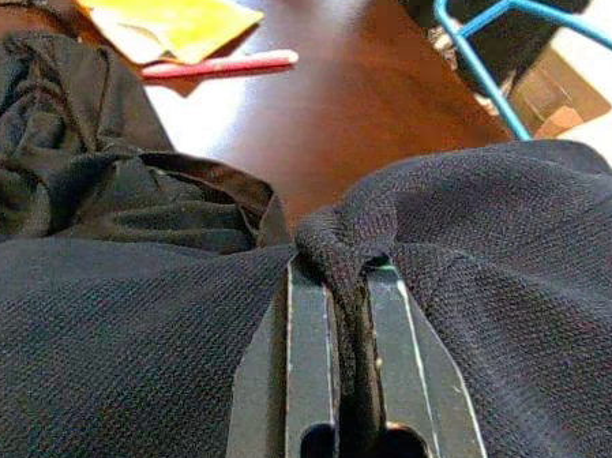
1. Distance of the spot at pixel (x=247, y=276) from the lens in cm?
roughly 11.4 centimetres
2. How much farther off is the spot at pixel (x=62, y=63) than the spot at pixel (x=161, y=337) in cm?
roughly 19.9 centimetres
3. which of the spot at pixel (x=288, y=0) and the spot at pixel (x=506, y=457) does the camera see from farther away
the spot at pixel (x=288, y=0)
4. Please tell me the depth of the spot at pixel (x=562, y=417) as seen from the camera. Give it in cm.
roughly 10.0 centimetres
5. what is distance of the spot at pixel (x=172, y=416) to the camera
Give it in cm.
roughly 9.7 centimetres
